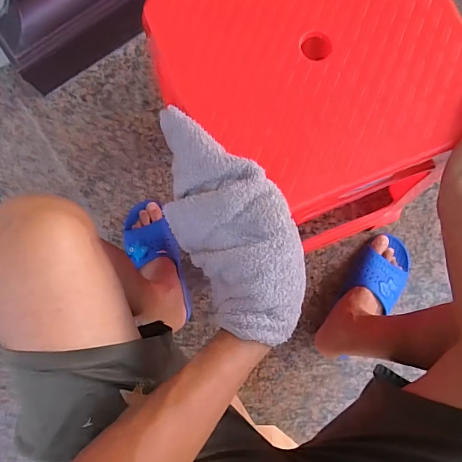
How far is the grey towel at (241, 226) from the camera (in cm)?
39.1
